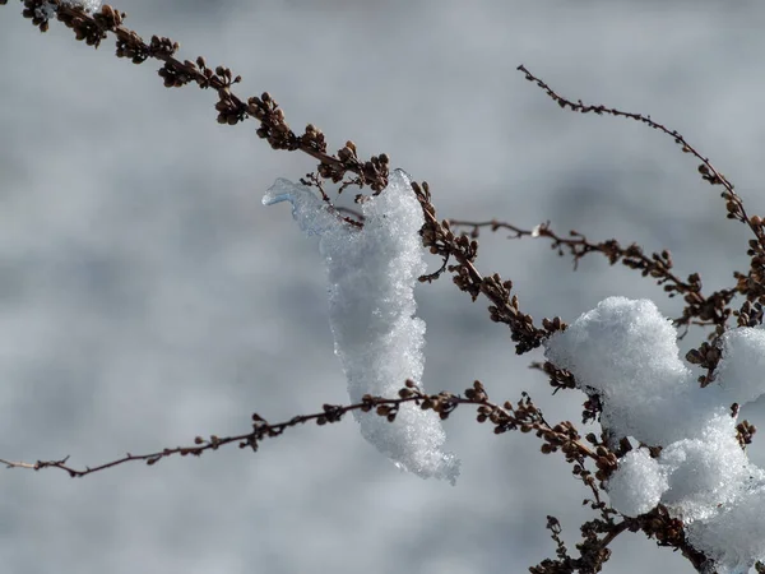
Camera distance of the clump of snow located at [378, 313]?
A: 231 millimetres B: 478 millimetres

A

